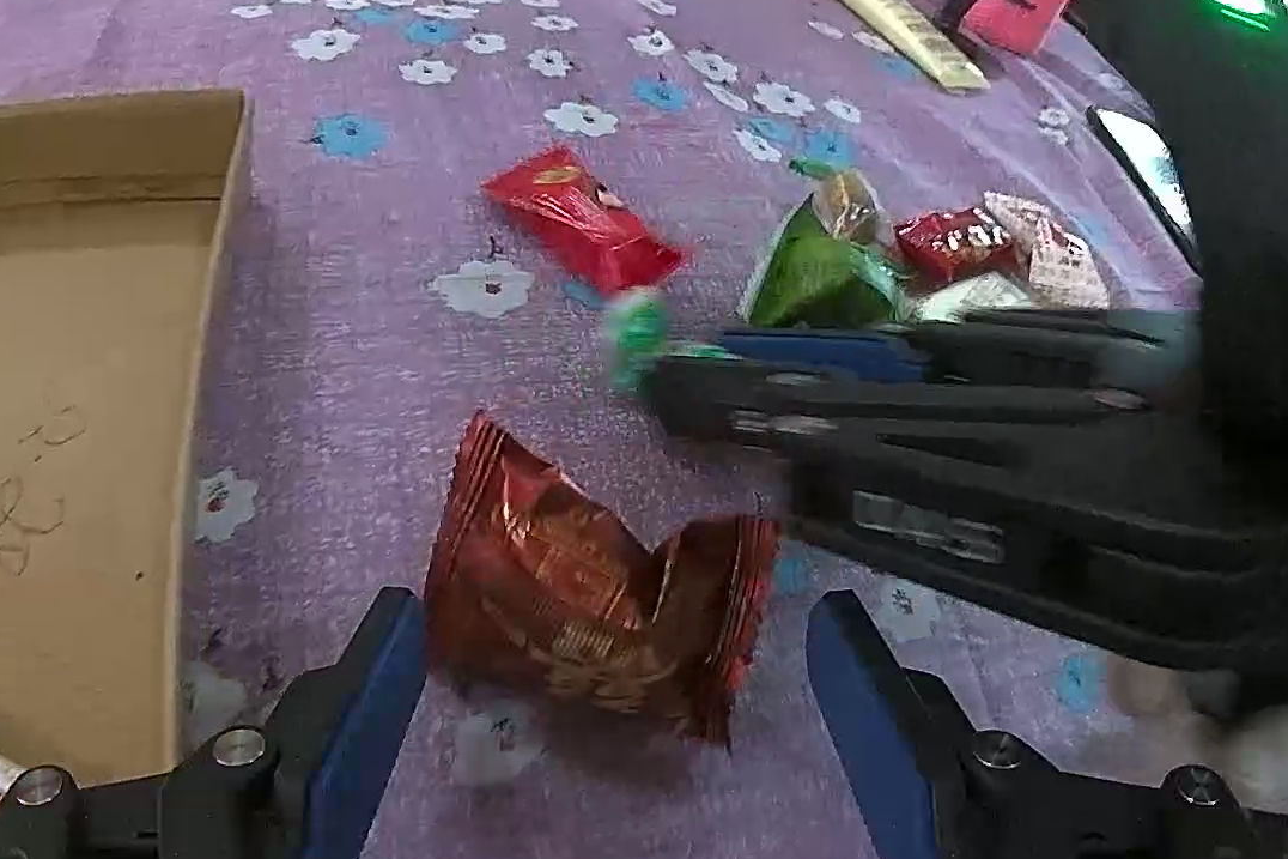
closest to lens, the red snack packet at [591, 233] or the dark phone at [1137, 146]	The red snack packet
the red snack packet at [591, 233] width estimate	25 millimetres
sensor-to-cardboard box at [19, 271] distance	160 millimetres
